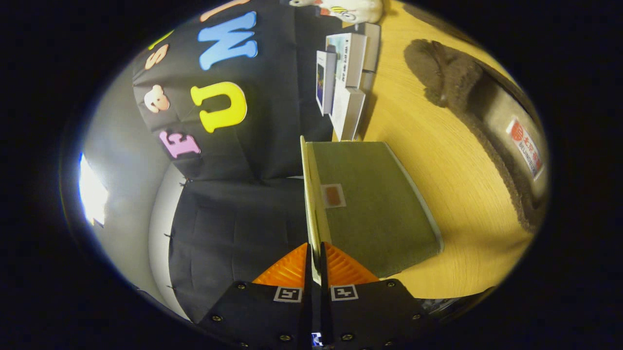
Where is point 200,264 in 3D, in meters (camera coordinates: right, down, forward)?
(-0.741, 0.614, 0.684)

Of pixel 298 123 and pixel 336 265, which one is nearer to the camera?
pixel 336 265

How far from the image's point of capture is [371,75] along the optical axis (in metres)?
0.269

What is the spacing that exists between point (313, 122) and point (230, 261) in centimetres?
103.8

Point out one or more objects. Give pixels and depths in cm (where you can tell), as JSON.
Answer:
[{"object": "bright lamp", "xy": [92, 194]}, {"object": "black cloth wall", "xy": [243, 218], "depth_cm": 93.2}, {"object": "wooden table", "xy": [438, 160], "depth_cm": 17.4}, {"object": "white plush toy", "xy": [348, 8]}]

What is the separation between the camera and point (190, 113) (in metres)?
0.627

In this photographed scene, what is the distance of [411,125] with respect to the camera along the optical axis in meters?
0.216

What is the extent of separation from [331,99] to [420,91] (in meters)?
0.300

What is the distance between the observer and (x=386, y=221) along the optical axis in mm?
180

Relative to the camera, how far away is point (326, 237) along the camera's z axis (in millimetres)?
163

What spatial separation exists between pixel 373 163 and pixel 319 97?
39.2 cm

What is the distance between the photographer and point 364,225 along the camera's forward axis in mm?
175

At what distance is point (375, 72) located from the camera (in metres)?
0.260

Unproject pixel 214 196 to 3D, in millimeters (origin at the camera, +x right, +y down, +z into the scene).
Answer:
(-759, 133, 1020)

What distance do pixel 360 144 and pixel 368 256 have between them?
0.220 metres

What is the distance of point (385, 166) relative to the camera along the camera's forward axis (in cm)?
24.6

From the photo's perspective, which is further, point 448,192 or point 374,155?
point 374,155

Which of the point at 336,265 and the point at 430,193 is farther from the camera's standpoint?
the point at 430,193
